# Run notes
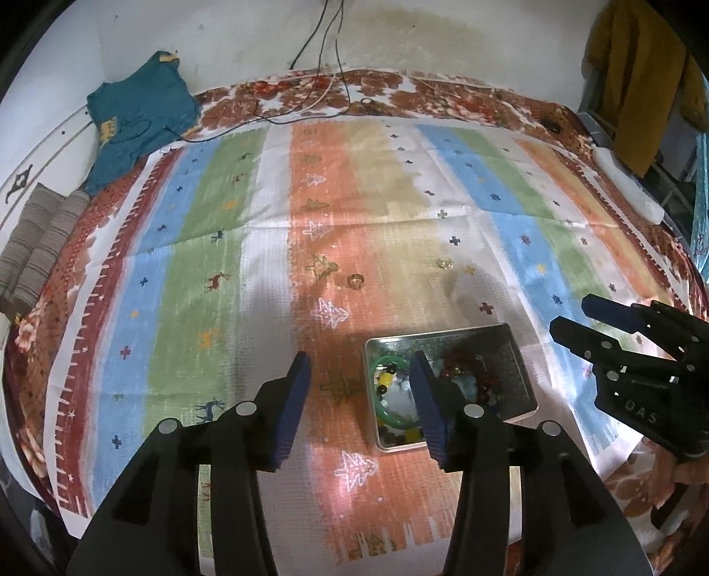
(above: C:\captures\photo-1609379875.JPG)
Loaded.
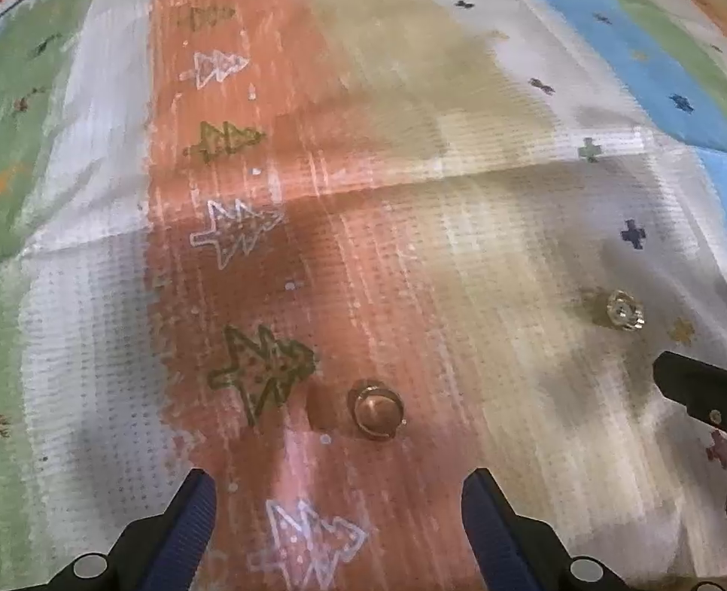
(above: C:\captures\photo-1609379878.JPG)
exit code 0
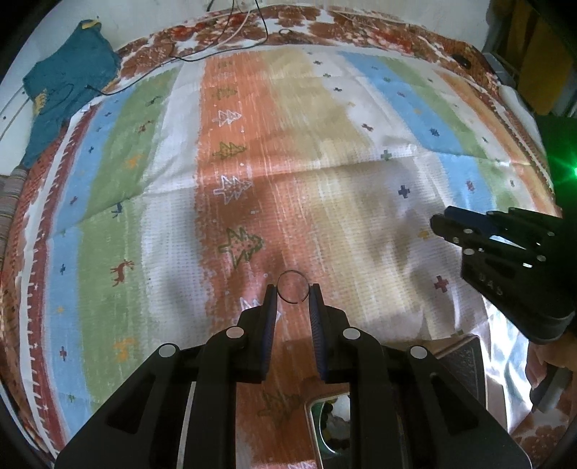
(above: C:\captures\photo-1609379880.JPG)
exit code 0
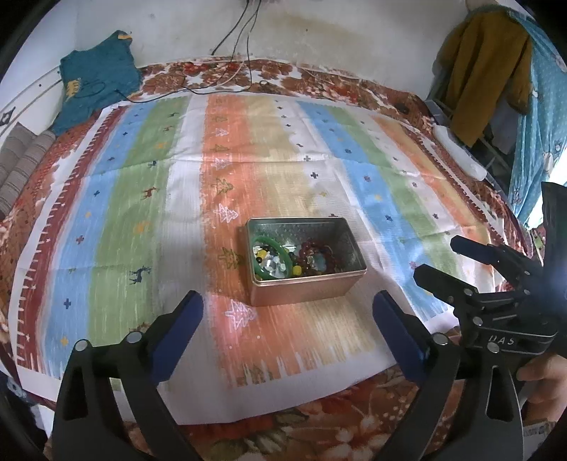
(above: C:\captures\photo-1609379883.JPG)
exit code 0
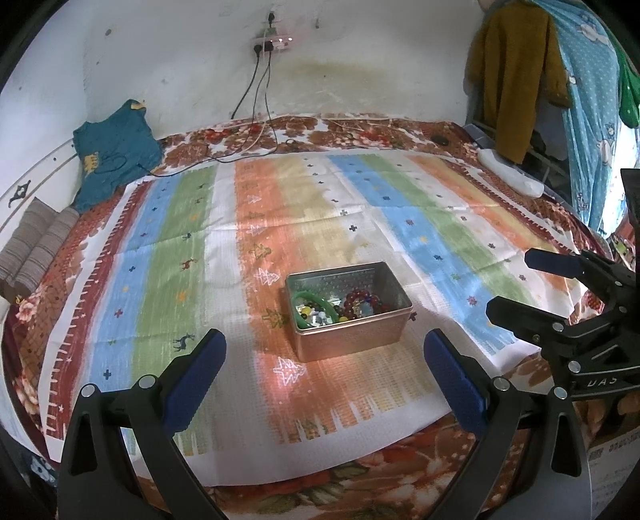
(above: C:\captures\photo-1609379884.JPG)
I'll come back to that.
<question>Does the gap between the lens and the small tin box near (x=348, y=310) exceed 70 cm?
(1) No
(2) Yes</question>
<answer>1</answer>
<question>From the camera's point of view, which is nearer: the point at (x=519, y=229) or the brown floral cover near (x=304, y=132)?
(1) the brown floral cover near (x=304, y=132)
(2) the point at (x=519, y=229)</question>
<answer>2</answer>
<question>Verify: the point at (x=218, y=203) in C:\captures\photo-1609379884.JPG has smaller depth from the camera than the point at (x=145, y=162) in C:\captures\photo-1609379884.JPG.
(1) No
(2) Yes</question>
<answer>2</answer>
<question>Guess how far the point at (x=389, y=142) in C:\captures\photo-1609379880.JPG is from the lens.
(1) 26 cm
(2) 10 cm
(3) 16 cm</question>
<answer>1</answer>
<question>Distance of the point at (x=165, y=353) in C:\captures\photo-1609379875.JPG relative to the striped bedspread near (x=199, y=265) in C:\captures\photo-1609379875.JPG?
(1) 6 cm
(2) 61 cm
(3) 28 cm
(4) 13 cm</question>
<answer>4</answer>
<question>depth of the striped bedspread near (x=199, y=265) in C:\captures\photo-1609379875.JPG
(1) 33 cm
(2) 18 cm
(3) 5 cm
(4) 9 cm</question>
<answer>1</answer>
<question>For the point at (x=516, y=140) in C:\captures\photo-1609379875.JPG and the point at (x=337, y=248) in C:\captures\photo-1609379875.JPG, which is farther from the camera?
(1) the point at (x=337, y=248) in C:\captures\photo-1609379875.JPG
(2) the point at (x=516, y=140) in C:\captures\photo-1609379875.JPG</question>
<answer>2</answer>
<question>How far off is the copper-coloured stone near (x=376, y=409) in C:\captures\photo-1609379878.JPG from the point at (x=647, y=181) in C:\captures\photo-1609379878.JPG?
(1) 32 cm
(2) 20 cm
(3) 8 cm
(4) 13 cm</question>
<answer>2</answer>
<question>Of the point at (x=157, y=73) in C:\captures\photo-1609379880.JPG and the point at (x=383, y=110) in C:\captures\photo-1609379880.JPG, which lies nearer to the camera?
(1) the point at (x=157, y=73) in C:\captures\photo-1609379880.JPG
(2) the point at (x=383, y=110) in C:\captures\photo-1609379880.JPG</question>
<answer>2</answer>
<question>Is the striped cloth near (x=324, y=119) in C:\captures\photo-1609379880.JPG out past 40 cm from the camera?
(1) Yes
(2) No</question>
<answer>2</answer>
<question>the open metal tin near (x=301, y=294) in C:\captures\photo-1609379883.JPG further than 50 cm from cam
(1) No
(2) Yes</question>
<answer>1</answer>
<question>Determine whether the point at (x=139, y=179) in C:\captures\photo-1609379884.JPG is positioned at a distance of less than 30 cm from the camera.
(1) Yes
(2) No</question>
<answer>2</answer>
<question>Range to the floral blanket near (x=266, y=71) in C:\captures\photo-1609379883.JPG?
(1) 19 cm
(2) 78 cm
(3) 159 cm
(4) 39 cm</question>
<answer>2</answer>
